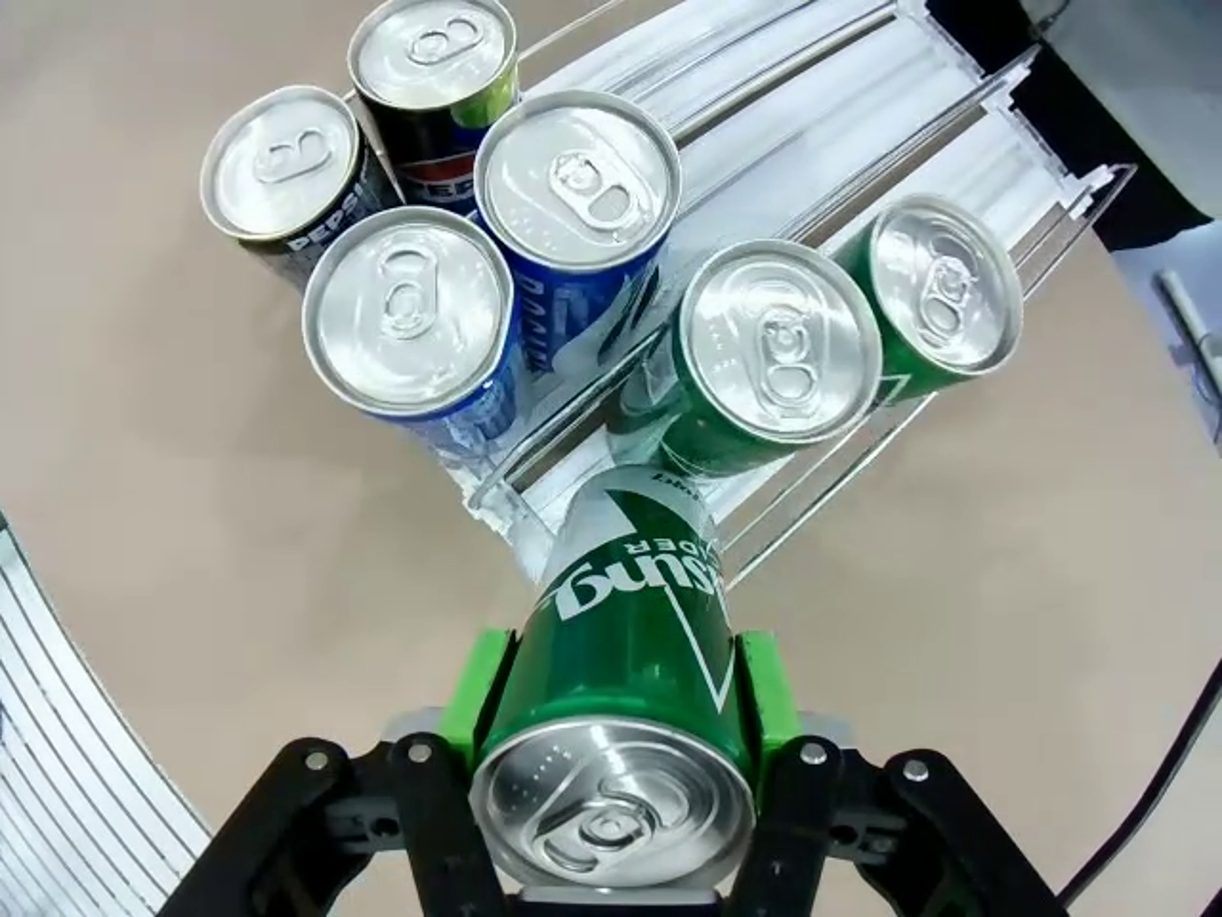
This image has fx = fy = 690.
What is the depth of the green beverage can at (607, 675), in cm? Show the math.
Actual size ≈ 4.1 cm
Edges: (510, 672), (737, 681)
Size in the image = √((737 - 510)² + (681 - 672)²) = 227 px
Depth = focal length × actual size / size in the image = 690 × 4.1 / 227 = 12.5 cm
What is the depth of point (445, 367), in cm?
15.4
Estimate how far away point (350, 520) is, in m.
0.290
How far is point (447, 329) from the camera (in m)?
0.155
